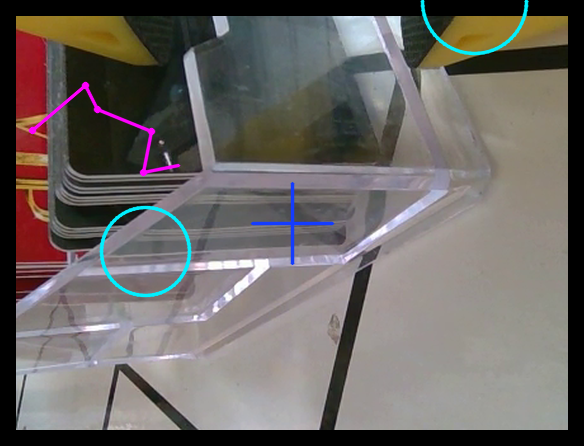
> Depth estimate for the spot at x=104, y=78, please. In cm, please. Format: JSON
{"value_cm": 8.2}
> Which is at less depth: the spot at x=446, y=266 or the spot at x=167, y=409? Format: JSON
{"value": "spot at x=446, y=266"}
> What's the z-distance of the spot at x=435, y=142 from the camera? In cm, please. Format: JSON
{"value_cm": 9.2}
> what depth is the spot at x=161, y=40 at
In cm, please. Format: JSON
{"value_cm": 8.7}
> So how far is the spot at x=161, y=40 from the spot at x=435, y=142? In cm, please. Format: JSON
{"value_cm": 5.2}
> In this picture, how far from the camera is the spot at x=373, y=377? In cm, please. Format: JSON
{"value_cm": 9.7}
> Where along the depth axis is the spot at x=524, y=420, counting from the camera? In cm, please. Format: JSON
{"value_cm": 7.6}
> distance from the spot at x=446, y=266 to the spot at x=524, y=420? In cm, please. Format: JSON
{"value_cm": 2.7}
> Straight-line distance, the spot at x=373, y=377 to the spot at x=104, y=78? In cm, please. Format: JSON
{"value_cm": 7.3}
